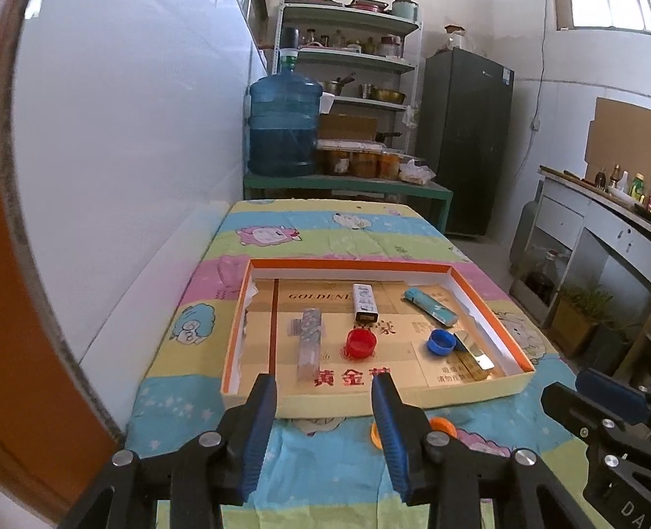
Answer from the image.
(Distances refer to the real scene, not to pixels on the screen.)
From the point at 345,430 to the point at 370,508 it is 0.068 metres.
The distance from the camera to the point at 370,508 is 0.154 metres.
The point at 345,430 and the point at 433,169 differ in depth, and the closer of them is the point at 345,430.
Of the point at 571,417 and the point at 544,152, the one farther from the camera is the point at 544,152.
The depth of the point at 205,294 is 0.375 metres.
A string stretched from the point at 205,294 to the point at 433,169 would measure 2.022 metres.
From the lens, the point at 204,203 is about 0.517 metres away.
